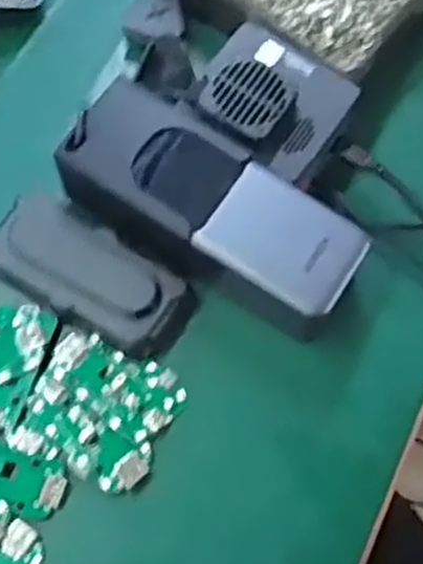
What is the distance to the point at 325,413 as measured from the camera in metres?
0.41

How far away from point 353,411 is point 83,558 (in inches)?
5.87

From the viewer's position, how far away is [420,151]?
0.48 metres

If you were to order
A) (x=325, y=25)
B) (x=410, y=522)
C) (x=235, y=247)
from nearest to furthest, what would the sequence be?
(x=235, y=247) → (x=325, y=25) → (x=410, y=522)

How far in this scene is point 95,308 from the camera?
416 millimetres

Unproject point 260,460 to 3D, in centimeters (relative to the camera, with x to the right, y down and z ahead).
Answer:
(2.5, 9.1, 41.2)

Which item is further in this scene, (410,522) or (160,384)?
(410,522)

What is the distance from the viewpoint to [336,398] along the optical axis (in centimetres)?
41.5

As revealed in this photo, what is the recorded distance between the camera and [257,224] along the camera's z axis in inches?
15.64

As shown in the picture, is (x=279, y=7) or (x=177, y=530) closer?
(x=177, y=530)

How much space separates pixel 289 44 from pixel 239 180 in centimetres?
9.4

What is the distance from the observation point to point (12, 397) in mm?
410

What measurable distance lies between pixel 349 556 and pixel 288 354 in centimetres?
10.4

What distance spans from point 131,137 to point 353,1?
15.8cm

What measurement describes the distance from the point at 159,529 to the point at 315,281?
14.3cm

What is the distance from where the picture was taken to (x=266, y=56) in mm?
438

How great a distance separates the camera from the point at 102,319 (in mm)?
416

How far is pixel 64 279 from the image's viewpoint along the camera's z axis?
419mm

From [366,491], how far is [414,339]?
0.08 m

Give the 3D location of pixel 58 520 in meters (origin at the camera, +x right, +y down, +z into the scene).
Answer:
(-0.072, 0.113, 0.395)

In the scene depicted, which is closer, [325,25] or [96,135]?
[96,135]

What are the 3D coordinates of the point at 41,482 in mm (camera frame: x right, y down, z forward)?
(-81, 96, 398)

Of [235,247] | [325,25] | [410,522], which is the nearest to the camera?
[235,247]
